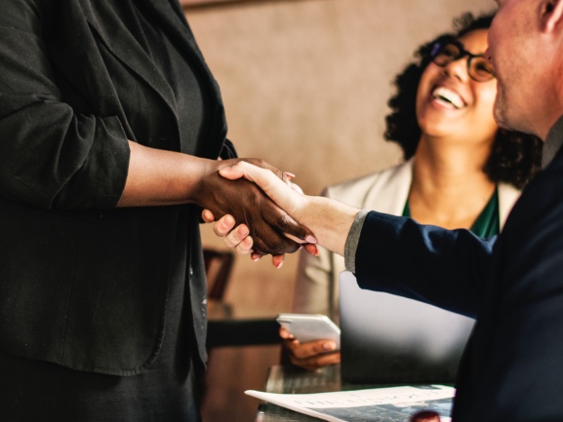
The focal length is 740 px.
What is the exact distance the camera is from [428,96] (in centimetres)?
202

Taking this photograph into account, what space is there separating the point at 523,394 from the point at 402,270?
52cm

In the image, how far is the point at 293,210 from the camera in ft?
4.62

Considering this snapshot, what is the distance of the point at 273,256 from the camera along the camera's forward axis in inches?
58.8

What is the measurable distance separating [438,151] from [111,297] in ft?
3.78

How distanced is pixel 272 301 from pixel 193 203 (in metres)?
1.02

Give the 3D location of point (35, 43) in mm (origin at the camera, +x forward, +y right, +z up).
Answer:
(1072, -359, 245)

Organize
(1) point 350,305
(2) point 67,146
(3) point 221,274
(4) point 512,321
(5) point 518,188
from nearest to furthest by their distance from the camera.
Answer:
(4) point 512,321, (2) point 67,146, (1) point 350,305, (5) point 518,188, (3) point 221,274

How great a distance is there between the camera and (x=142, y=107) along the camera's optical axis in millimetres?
1169

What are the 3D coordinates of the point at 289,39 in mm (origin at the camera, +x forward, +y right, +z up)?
(2199, 23, 514)

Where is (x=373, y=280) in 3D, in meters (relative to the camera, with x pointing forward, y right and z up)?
(1.24, 0.15, -0.12)

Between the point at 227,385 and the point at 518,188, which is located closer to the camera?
the point at 518,188

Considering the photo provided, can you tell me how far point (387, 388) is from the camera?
4.27 feet

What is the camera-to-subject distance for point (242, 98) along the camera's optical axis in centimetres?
225

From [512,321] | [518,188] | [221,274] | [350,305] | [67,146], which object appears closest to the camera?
[512,321]

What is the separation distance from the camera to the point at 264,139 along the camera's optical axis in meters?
2.24

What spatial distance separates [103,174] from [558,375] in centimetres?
69

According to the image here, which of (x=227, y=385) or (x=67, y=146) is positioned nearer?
(x=67, y=146)

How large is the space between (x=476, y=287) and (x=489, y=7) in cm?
105

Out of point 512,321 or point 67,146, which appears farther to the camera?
point 67,146

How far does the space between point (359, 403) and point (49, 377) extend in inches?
18.5

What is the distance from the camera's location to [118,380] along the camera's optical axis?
113cm

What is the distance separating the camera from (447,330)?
1463 mm
